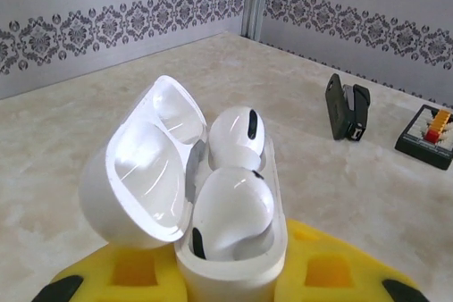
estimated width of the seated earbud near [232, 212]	0.6 inches
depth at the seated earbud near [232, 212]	2.6 inches
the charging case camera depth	2.6 inches
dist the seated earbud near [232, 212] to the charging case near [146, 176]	0.7 inches
